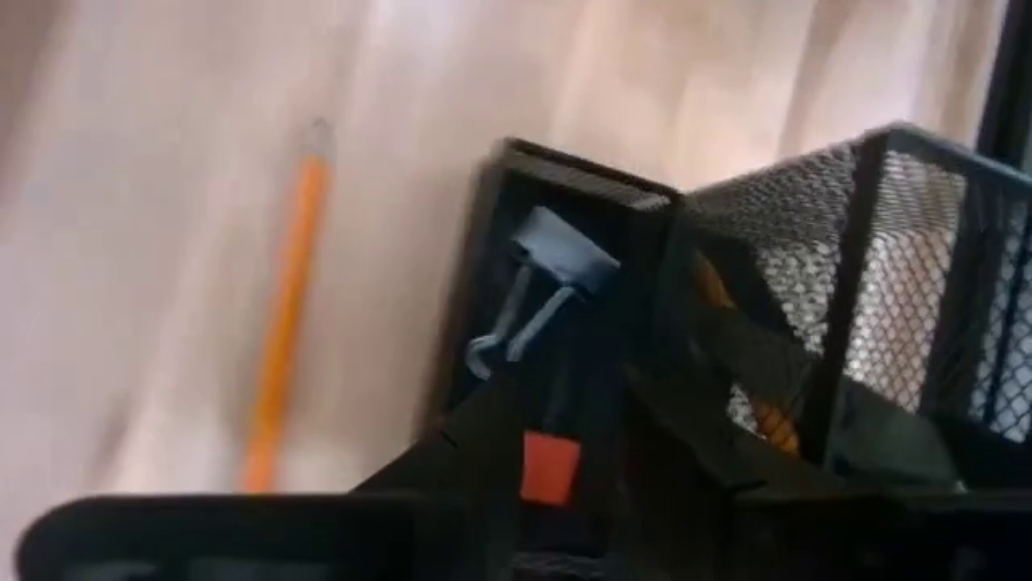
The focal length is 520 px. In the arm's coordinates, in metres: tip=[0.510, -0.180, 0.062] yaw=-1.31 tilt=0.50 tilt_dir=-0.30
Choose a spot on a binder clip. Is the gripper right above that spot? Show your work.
Binder clip: pixel (568, 252)
Going straight down, the gripper lands at: (507, 359)
Error right in the picture ≈ 0.017 m
Error up in the picture ≈ 0.034 m
Picture right, in the arm's axes = (cos(yaw), sin(yaw)) = (cos(-1.31), sin(-1.31)) = (0.258, -0.966)
Picture up, in the arm's axes = (-sin(yaw), cos(yaw)) = (0.966, 0.258)
Move = error right × picture right + error up × picture up = 0.017 × (0.258, -0.966) + 0.034 × (0.966, 0.258) = (0.037, -0.008) m
Target = tip + move = (0.510, -0.180) + (0.037, -0.008) = (0.547, -0.188) m
Distance to move = √(0.037² + (-0.008)²) = 0.038 m
Lined up (within 0.02 m)? 0.038 ≥ 0.02, so no
